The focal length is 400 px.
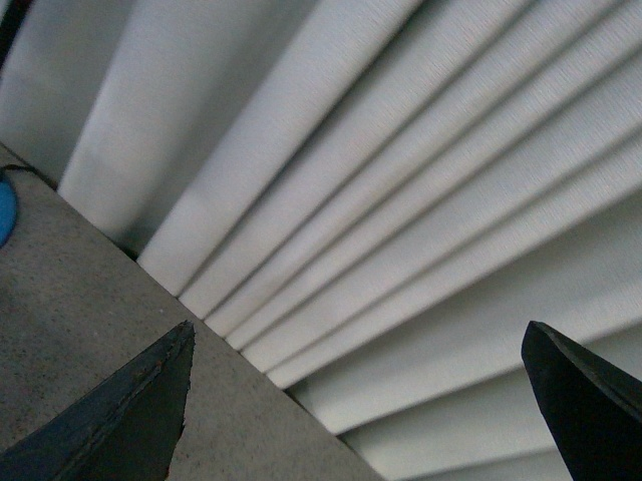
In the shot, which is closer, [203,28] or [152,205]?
[203,28]

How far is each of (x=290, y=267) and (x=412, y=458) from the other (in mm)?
262

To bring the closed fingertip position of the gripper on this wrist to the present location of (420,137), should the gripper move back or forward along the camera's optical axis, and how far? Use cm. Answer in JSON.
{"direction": "forward", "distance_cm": 13.1}

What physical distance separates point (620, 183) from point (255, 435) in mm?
357

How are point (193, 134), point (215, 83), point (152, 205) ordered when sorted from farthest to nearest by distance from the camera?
point (152, 205), point (193, 134), point (215, 83)

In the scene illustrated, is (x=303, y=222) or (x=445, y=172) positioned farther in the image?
(x=303, y=222)

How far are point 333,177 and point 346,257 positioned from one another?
0.212ft

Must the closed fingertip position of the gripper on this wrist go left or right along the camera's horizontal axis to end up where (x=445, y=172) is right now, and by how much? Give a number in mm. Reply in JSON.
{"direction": "right", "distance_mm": 66}

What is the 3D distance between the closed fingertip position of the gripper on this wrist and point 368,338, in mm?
254

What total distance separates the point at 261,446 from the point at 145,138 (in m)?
0.299

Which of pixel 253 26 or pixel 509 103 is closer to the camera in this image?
pixel 509 103

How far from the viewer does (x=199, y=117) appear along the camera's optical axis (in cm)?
31.1

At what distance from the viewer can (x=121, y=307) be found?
37.0 cm

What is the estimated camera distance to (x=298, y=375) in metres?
0.417

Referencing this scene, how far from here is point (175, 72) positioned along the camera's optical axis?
0.919ft

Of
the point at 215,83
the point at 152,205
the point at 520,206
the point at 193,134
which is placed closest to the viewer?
the point at 520,206

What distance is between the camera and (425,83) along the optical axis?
0.215 meters

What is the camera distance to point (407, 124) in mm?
233

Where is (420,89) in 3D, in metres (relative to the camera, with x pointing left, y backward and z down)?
(-0.054, -0.217, -0.085)

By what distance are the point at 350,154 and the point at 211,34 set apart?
123 millimetres

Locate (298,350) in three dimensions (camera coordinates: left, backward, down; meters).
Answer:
(0.022, -0.387, 0.102)

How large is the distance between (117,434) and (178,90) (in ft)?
0.903

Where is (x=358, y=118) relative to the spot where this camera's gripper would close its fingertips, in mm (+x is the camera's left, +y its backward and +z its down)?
(-15, -140, -99)

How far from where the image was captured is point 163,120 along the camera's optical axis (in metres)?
0.309

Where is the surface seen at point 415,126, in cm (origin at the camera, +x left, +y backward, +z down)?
(-5.5, -23.1, -6.9)

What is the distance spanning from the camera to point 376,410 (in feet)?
1.328

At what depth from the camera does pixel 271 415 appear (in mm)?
409
